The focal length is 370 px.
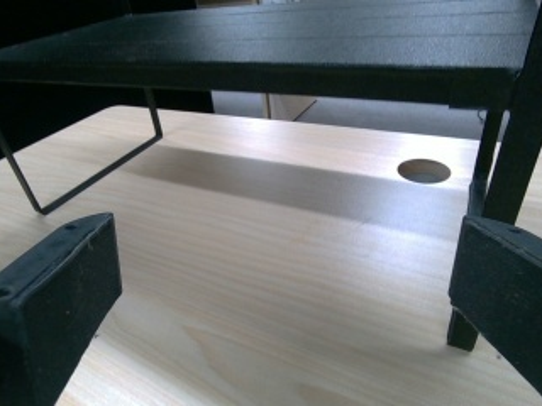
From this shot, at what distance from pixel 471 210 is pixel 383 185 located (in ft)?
0.274

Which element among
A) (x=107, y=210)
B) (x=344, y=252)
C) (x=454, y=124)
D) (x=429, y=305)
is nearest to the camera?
(x=429, y=305)

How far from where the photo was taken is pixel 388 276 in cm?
27.8

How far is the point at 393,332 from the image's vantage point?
0.788 ft

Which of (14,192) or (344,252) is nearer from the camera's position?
(344,252)

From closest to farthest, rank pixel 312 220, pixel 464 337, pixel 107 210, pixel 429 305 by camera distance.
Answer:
pixel 464 337
pixel 429 305
pixel 312 220
pixel 107 210

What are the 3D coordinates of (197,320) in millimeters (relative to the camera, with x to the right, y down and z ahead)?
(-53, 84, 258)

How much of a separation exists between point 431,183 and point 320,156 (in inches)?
4.86

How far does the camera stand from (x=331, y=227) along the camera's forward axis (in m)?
0.330

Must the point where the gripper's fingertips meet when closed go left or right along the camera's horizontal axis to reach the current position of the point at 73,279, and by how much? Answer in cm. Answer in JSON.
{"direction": "left", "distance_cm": 4.1}

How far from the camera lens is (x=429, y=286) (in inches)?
10.53

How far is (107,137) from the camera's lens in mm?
548

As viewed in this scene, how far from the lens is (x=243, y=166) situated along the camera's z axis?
0.432 m

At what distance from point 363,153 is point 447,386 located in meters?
0.275

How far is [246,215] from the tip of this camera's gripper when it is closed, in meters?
0.243

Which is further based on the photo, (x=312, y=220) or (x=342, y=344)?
(x=312, y=220)

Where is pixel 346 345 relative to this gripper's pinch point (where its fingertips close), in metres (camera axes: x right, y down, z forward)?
(0.045, 0.081, 0.121)

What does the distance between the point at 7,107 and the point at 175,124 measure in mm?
596

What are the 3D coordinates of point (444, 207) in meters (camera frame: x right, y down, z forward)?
(0.155, 0.004, 0.339)

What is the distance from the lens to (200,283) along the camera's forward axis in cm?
28.7

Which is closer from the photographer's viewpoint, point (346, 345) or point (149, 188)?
point (346, 345)

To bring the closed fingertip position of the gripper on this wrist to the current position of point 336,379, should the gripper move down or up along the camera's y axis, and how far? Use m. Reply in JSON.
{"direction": "down", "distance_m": 0.095}

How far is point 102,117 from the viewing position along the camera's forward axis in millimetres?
626

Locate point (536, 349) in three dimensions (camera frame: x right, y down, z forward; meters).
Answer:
(0.051, 0.028, 0.074)

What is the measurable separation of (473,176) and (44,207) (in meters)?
0.444

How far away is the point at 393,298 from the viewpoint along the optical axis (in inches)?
10.30

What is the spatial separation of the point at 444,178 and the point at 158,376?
31.6 cm
